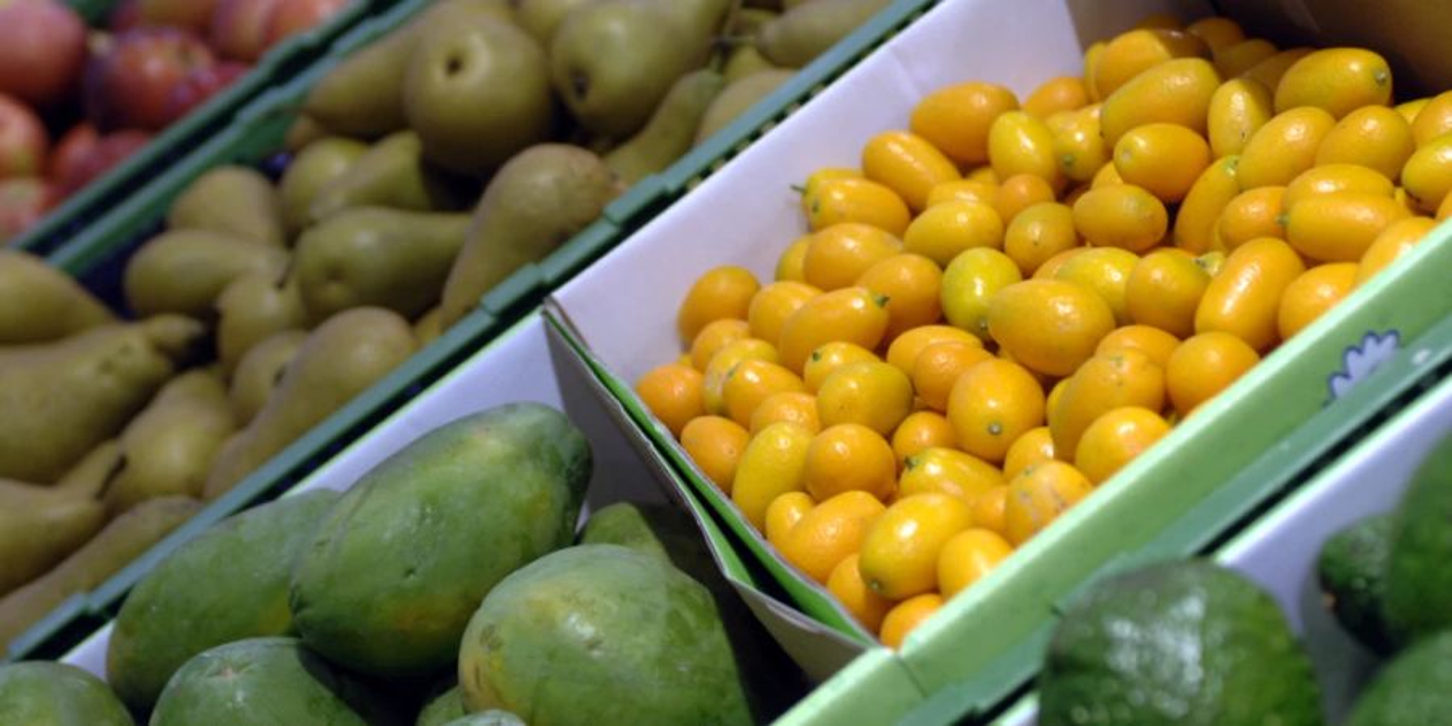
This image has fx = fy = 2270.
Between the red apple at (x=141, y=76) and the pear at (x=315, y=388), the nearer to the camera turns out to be the pear.
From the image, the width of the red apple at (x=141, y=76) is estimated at 7.0 cm.
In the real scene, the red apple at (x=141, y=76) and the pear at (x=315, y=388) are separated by 42.3 cm, point to point.
